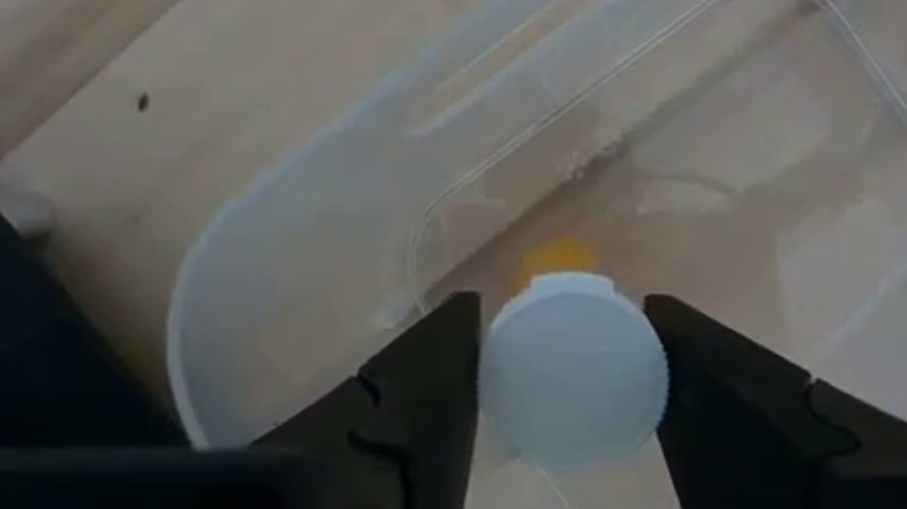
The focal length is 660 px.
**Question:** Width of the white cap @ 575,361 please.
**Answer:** 0.025 meters

